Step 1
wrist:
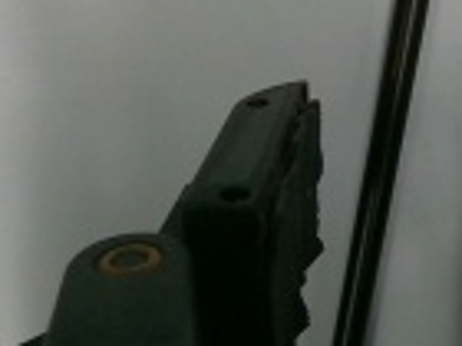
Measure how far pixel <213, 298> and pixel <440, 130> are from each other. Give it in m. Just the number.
0.062
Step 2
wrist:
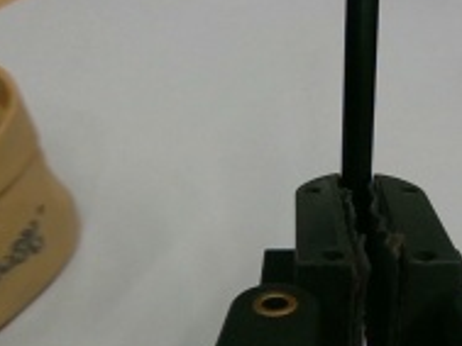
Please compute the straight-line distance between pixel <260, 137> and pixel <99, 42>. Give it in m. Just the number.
0.127
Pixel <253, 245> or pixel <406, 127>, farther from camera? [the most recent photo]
pixel <406, 127>
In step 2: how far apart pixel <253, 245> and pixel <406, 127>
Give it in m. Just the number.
0.111
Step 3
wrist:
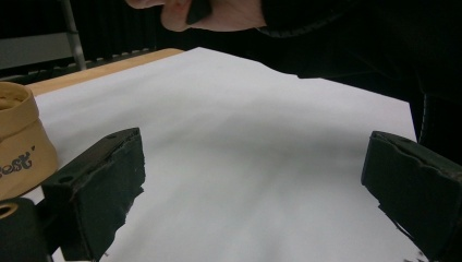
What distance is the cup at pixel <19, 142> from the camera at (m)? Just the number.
0.183
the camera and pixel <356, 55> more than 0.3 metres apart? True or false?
false
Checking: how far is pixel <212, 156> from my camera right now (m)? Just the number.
0.267
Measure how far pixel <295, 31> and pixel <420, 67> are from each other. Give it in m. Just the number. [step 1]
0.024
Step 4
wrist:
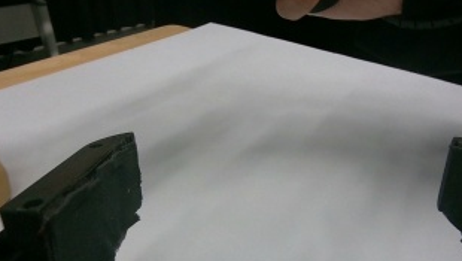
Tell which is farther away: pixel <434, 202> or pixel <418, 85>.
pixel <418, 85>
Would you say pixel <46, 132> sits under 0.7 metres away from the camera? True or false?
true
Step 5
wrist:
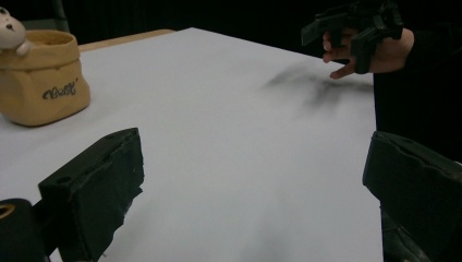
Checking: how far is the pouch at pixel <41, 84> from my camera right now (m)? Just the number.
0.224
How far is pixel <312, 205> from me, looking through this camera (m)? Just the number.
0.200
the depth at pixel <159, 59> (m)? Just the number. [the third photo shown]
0.526
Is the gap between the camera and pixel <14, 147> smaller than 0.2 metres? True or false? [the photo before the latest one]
false
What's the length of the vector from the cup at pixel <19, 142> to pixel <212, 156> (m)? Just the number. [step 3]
0.169
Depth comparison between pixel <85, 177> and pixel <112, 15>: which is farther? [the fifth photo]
pixel <112, 15>
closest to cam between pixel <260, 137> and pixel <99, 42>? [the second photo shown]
pixel <260, 137>
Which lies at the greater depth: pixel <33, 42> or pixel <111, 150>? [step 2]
pixel <33, 42>
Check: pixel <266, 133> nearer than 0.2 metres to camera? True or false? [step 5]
false
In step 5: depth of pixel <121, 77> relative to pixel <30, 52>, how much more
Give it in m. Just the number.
0.154
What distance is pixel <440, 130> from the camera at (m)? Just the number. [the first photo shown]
0.122
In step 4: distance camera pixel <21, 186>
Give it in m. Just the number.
0.247
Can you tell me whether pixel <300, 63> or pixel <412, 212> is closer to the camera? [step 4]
pixel <412, 212>
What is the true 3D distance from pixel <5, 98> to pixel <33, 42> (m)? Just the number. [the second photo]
0.153
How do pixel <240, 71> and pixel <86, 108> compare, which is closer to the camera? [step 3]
pixel <86, 108>
